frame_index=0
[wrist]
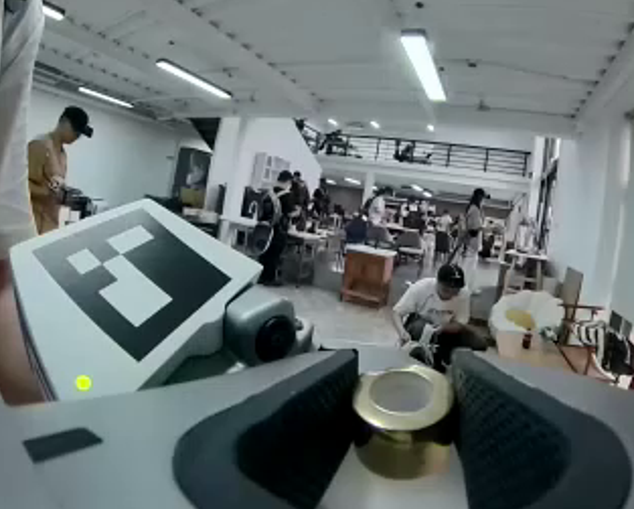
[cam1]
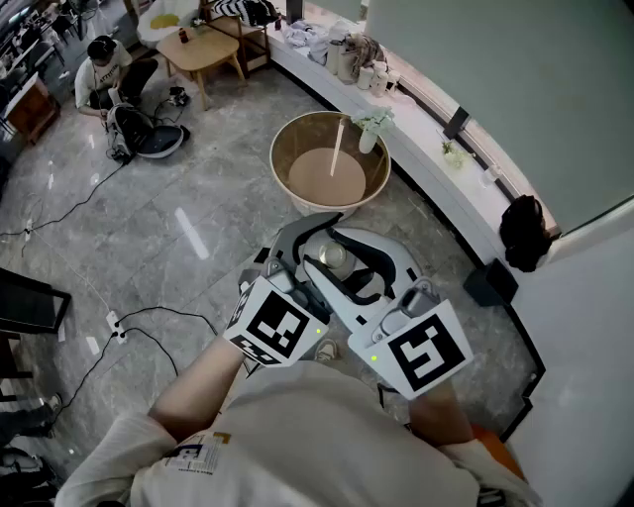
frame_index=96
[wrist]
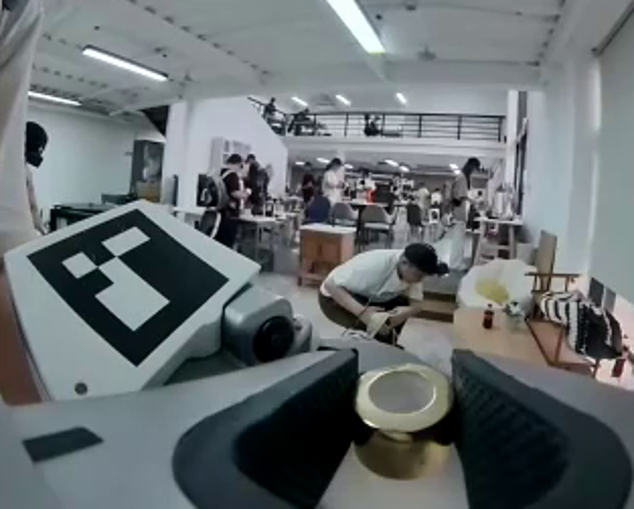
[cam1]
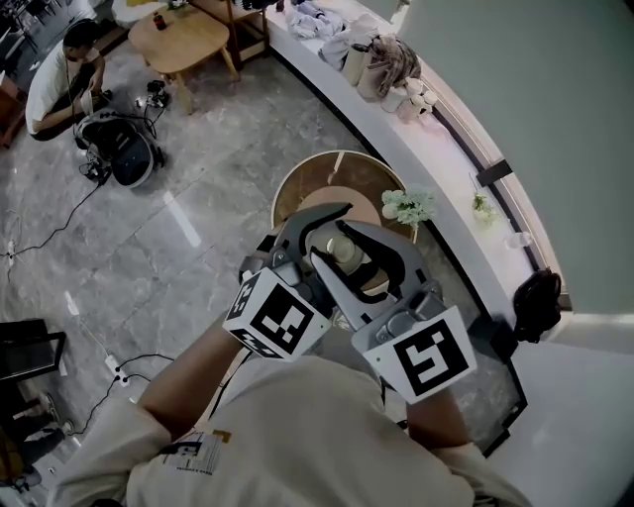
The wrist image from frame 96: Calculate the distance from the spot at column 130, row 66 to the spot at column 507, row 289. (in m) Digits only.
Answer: 5.27
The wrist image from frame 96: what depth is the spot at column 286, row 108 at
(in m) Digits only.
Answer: 5.26
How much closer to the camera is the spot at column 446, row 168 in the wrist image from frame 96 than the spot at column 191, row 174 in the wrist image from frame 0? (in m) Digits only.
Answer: 1.51
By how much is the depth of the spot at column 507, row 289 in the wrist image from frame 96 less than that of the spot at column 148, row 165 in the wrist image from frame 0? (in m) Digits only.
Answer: 3.44
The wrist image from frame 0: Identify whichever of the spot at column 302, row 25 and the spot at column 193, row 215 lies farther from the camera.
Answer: spot at column 193, row 215
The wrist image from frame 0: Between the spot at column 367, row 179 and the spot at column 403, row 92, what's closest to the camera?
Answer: spot at column 403, row 92
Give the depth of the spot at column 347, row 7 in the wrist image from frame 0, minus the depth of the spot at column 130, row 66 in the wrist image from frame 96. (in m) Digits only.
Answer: -1.35
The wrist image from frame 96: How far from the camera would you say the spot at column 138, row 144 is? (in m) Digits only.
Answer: 5.73
